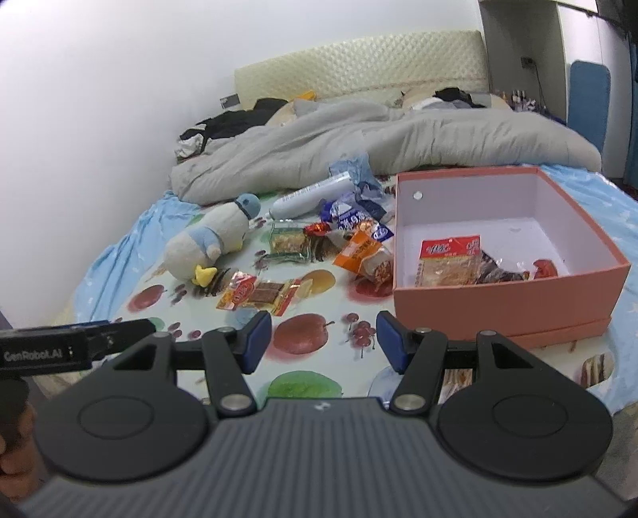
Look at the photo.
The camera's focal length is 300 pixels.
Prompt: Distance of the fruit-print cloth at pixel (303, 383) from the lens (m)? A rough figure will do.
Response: 0.34 m

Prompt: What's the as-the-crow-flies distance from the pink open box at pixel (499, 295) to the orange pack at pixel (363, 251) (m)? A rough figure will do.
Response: 0.26 m

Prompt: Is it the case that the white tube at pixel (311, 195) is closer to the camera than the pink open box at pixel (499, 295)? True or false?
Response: false

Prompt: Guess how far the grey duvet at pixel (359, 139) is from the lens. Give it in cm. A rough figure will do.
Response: 84 cm

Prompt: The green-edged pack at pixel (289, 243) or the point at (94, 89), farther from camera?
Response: the point at (94, 89)

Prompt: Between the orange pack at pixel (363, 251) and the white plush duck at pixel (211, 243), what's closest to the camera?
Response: the orange pack

